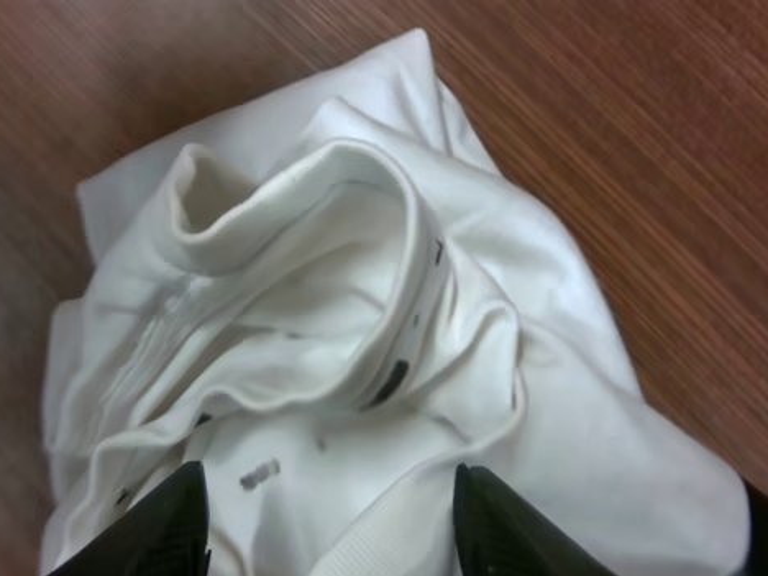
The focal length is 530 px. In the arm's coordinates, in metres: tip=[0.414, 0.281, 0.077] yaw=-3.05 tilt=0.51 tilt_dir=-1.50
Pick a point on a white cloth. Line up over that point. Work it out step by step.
White cloth: pixel (324, 248)
Where the gripper would land: (341, 471)
Gap right in the picture ≈ -0.004 m
Gap up in the picture ≈ 0.044 m
Picture right, in the arm's axes = (cos(yaw), sin(yaw)) = (cos(-3.05), sin(-3.05)) = (-0.996, -0.091)
Picture up, in the arm's axes = (-sin(yaw), cos(yaw)) = (0.091, -0.996)
Move = gap right · picture right + gap up · picture up = -0.004 · (-0.996, -0.091) + 0.044 · (0.091, -0.996) = (0.008, -0.043) m
Goal = tip + move = (0.414, 0.281) + (0.008, -0.043) = (0.422, 0.238) m
Length of the move = √(0.008² + (-0.043)²) = 0.044 m
Lined up already (within 0.02 m)? 0.044 ≥ 0.02, so no
